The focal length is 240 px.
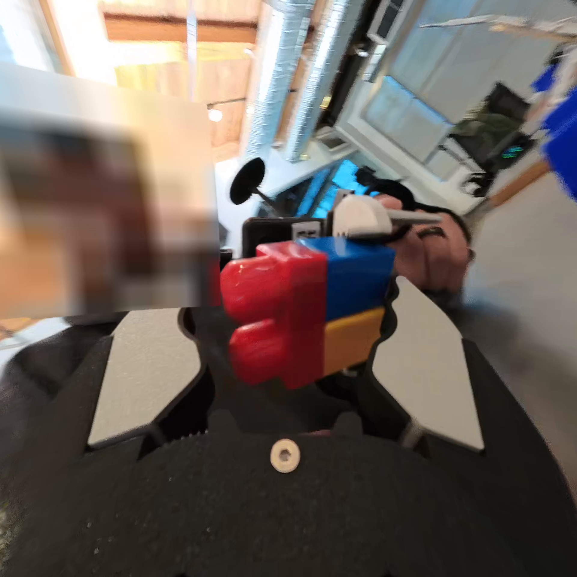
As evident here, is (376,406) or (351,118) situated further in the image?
(351,118)

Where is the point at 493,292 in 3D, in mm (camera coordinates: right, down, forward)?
(256, 5, 303)

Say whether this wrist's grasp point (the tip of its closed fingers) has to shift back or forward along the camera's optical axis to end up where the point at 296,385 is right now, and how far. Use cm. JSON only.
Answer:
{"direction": "back", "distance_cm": 2.7}

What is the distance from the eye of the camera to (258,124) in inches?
114.78

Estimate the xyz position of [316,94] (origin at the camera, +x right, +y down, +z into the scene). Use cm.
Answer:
(36.6, -249.5, 311.9)

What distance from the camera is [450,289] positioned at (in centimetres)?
20.2

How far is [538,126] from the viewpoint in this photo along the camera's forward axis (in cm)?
86.7

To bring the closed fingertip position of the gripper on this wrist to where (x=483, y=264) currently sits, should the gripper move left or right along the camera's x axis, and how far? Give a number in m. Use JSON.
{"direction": "right", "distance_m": 0.313}

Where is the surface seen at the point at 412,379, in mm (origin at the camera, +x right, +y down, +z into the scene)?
(35, 26, 69)

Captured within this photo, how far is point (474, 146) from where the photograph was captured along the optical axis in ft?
6.84

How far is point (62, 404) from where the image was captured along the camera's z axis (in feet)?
0.20

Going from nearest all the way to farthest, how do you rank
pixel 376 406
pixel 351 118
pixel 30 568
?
pixel 30 568
pixel 376 406
pixel 351 118

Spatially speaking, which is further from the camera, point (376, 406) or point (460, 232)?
point (460, 232)

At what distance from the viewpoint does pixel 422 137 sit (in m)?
4.36

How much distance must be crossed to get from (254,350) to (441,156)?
5.46 metres

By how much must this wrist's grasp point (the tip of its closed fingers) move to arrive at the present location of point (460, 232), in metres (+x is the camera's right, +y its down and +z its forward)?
(0.139, -0.036, 0.052)

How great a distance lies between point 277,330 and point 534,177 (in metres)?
0.71

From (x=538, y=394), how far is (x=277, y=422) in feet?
0.93

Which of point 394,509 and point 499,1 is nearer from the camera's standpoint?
point 394,509

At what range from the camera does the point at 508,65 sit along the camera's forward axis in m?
3.31

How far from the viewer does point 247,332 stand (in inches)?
4.22

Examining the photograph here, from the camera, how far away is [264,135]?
309.0cm

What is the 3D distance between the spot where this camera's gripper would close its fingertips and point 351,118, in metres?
5.83

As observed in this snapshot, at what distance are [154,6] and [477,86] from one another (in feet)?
14.12

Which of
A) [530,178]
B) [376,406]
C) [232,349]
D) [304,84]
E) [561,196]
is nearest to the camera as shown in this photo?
[376,406]

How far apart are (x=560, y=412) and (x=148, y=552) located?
21.6 centimetres

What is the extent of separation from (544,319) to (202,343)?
39.6 centimetres
